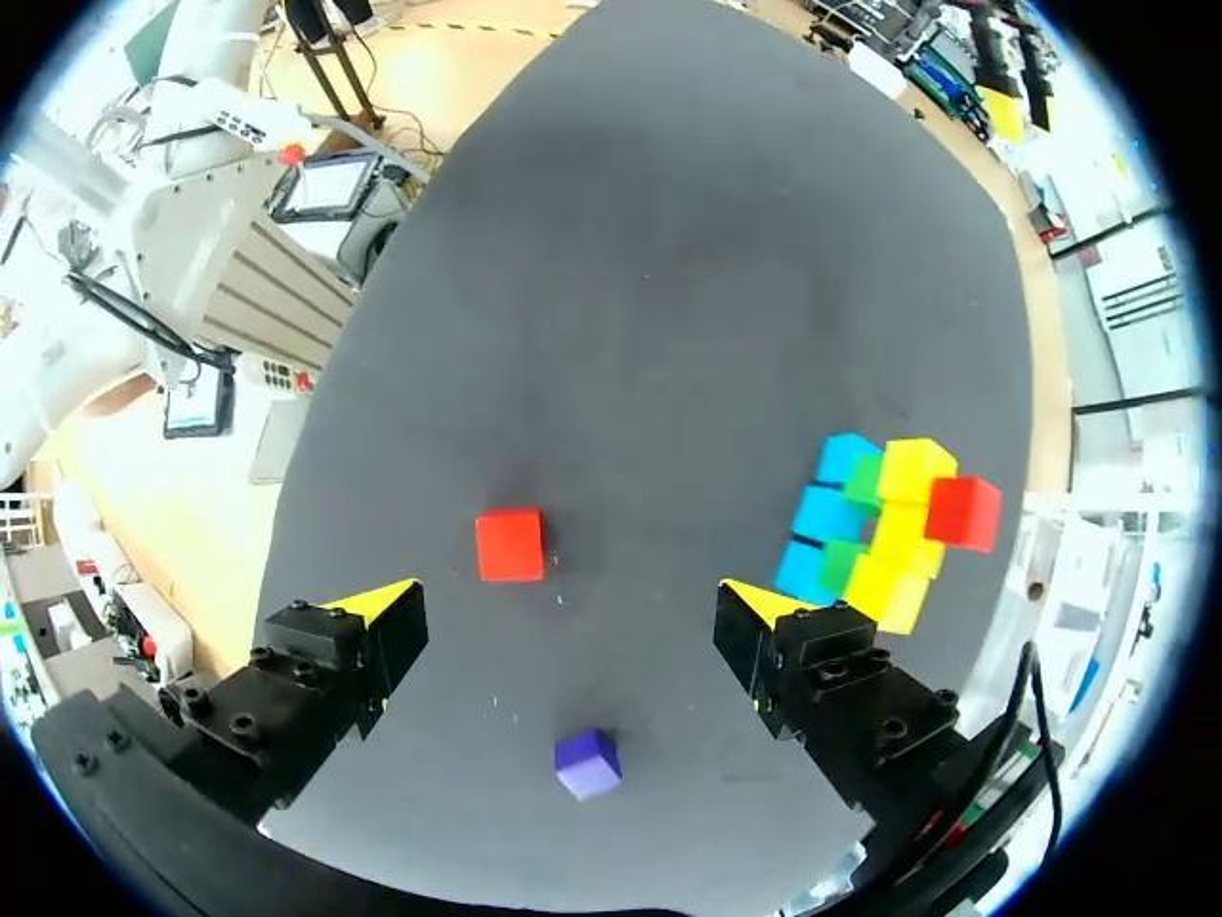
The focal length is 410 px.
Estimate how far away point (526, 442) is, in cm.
21.3
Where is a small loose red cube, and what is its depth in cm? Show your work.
Pixel: (506, 543)
Edge pixels: (476, 545), (545, 545)
Apparent span = 545 − 476 = 69 px
Physical span ≈ 3.2 cm
Distance = focal length × physical span / apparent span = 410 × 3.2 / 69 = 19.0 cm
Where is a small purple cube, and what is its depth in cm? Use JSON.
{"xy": [587, 761], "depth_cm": 17.7}
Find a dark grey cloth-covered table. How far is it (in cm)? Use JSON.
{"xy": [631, 289], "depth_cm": 22.1}
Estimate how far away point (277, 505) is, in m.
0.20
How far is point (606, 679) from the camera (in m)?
0.21
